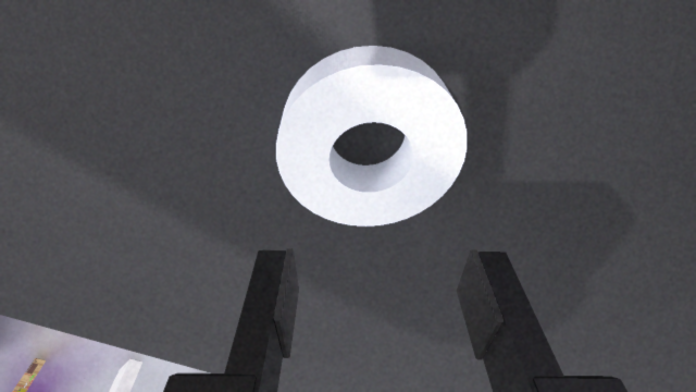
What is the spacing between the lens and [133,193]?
0.160m

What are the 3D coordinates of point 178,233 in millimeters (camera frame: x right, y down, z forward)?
(-89, 20, 179)

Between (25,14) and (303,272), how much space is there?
161 mm

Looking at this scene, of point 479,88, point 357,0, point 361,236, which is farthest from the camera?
point 361,236

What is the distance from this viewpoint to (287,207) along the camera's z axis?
16.9cm

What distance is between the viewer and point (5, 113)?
132 mm

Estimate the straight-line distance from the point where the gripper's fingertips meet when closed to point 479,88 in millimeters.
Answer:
81

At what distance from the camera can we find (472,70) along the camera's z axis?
0.126m

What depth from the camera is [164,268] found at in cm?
19.7

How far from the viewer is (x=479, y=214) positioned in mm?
176

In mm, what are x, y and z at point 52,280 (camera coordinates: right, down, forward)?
(-176, 50, 202)

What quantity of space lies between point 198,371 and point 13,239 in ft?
7.759

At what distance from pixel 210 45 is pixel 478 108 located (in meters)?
0.104

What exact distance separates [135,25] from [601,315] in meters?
0.321

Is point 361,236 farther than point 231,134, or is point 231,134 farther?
point 361,236

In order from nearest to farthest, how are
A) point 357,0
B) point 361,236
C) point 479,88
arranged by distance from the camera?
point 357,0 → point 479,88 → point 361,236

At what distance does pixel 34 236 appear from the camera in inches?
6.98

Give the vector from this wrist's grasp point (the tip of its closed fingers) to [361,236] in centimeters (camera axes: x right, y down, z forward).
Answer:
(-0.2, -0.1, 7.9)

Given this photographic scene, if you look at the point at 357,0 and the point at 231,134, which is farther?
the point at 231,134

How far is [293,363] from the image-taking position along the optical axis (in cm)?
28.3

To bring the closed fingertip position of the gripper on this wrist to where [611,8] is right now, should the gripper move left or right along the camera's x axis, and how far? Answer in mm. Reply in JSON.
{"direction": "right", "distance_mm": 79}

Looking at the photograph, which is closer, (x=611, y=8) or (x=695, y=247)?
(x=611, y=8)

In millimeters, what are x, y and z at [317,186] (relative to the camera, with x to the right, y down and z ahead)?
(-12, -4, 136)

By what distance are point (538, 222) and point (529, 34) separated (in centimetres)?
10.2

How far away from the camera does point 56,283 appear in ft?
0.669

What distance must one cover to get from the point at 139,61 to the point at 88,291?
0.538 feet
